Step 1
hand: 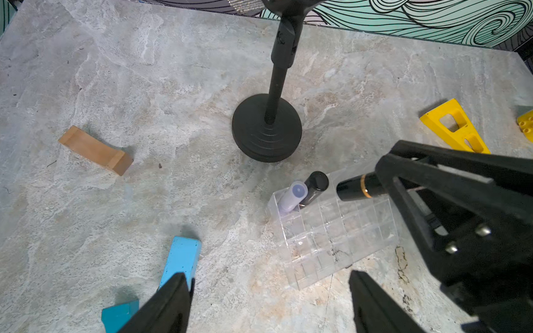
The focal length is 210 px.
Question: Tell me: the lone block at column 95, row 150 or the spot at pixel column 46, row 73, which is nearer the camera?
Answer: The lone block at column 95, row 150

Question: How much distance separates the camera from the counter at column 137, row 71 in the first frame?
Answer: About 33.9 centimeters

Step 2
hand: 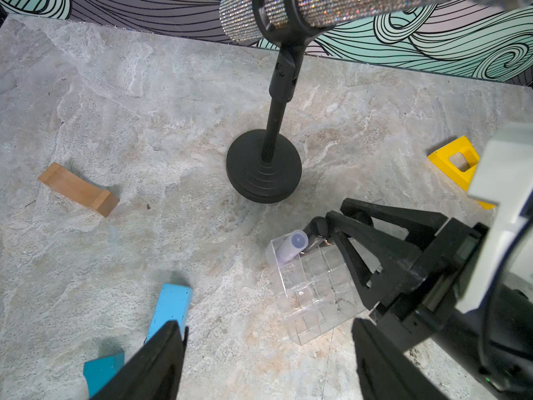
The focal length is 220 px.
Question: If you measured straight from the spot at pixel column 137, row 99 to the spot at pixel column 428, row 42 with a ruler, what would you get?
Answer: About 60.3 centimeters

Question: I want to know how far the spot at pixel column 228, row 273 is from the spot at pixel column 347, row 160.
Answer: About 25.3 centimeters

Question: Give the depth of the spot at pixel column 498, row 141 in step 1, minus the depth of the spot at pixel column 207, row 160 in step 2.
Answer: 8.7 centimeters

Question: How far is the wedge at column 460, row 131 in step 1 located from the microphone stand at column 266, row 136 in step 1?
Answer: About 37.4 centimeters

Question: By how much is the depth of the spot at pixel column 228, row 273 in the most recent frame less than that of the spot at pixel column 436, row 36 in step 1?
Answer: 26.4 centimeters

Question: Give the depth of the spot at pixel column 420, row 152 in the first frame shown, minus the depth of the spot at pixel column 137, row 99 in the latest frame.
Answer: -19.3 centimeters

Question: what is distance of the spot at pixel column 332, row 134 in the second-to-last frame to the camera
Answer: About 35.4 centimeters

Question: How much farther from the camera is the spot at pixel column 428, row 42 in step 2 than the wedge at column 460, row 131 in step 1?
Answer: 11.1 centimeters

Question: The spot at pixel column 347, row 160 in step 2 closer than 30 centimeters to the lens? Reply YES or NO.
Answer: NO

